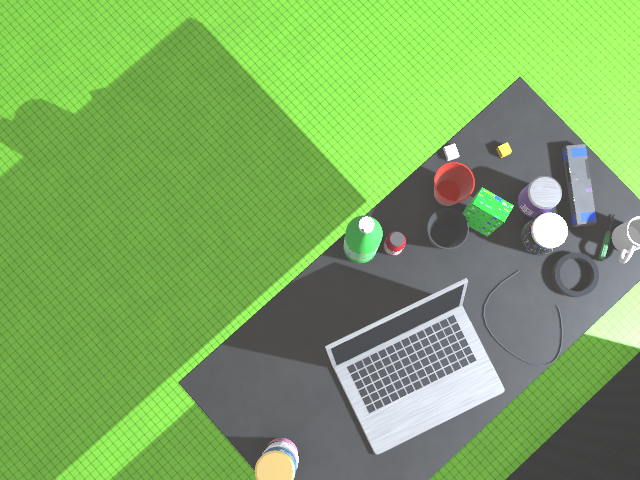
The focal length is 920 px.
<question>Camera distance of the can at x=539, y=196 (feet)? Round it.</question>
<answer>6</answer>
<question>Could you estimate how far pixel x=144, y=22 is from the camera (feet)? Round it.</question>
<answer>10</answer>
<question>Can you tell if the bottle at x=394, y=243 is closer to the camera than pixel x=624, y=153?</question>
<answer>yep</answer>
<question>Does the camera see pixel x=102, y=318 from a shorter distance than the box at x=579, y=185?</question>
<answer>nope</answer>
